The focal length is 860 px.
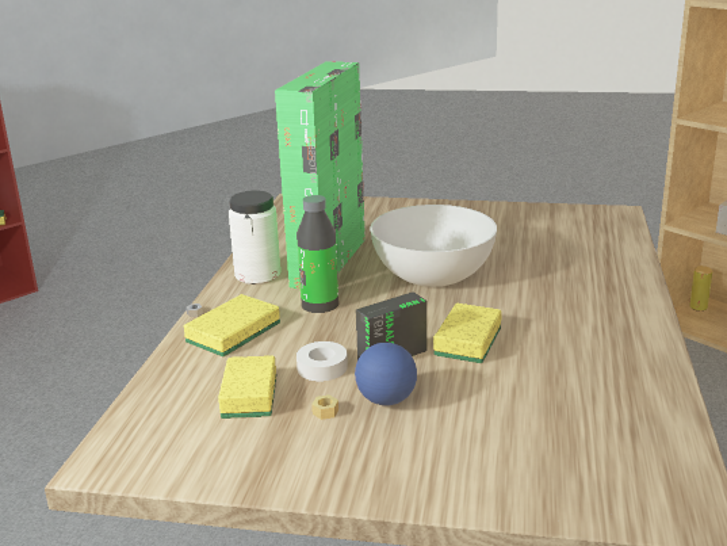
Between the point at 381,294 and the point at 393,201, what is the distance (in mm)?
380

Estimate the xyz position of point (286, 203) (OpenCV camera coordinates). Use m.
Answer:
(-0.107, -0.096, 1.185)

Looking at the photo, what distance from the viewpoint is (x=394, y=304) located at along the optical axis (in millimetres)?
1029

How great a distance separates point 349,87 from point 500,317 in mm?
408

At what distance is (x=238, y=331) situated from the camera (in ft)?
3.54

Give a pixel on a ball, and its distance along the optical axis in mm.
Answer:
(386, 374), 922 mm

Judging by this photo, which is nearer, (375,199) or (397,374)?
(397,374)

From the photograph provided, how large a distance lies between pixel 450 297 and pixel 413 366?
0.27 meters

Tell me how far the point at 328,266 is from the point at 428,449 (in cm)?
33.8

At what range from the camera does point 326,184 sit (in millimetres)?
1193

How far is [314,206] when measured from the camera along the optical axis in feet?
3.66

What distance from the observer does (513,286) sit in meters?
1.22

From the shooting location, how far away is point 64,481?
2.827 ft

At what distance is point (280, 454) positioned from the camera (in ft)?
2.92

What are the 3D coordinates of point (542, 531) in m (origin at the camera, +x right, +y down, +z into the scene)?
(0.160, 0.231, 0.773)

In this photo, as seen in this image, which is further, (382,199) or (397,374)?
(382,199)

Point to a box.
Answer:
[394,324]

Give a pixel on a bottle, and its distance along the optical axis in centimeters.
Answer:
(317, 258), 113.3 centimeters

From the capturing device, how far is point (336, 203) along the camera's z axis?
4.065 feet
